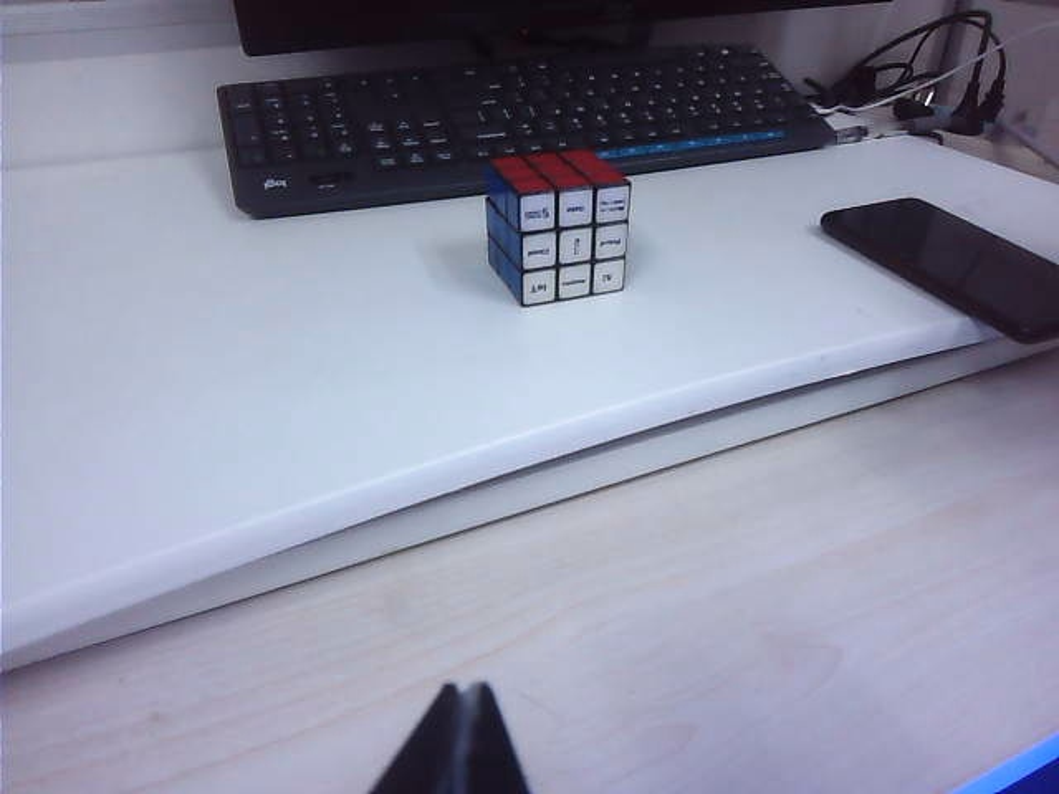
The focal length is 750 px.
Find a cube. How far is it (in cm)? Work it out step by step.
Location: (556, 207)
Edges: (555, 154), (563, 301)
Apparent size = √((563 - 555)² + (301 - 154)²) = 147 px
Real size ≈ 7.5 cm
Distance from the camera = focal length · real size / apparent size = 750 · 7.5 / 147 = 38.3 cm
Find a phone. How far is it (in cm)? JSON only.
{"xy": [987, 277], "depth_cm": 38.4}
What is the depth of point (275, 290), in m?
0.392
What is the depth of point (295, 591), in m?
0.292
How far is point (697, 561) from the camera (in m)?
0.306
